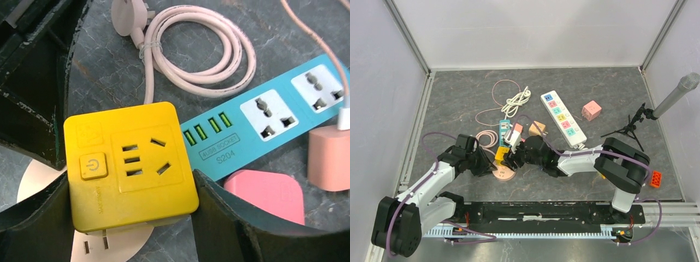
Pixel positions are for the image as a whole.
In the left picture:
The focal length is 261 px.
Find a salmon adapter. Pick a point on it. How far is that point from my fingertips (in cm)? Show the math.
Where the fingertips would meet: pixel (135, 174), depth ≈ 15.0 cm
Salmon adapter: pixel (344, 153), depth ≈ 18.1 cm
Ahead = object depth - fingertip depth = 18.1 - 15.0 = 3.1 cm
Right of the fingertips ≈ 14.7 cm
Down from the fingertips ≈ -1.1 cm
Straight-line distance = √(ahead² + right² + down²) = √(3.1² + 14.7² + (-1.1)²) = 15.1 cm
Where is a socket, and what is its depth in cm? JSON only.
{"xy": [95, 253], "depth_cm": 17.6}
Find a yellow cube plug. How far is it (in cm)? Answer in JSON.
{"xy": [127, 165], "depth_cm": 12.4}
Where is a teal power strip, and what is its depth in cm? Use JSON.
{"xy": [269, 120], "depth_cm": 19.6}
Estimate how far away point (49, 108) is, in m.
0.156
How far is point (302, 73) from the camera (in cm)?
20.9
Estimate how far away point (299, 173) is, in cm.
21.4
